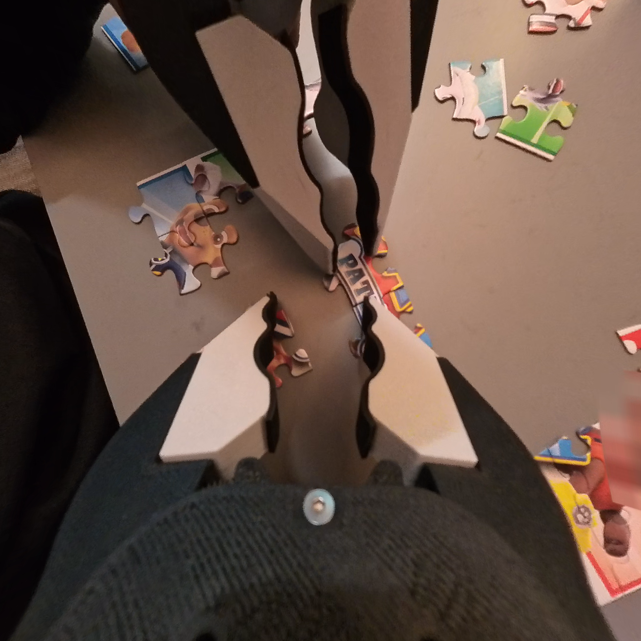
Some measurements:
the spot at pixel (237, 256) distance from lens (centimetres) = 16.4
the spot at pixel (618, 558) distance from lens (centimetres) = 13.8
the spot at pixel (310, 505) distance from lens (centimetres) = 5.1
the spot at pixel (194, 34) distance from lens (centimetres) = 7.0
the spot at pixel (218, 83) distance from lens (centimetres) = 7.8
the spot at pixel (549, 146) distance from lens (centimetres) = 16.2
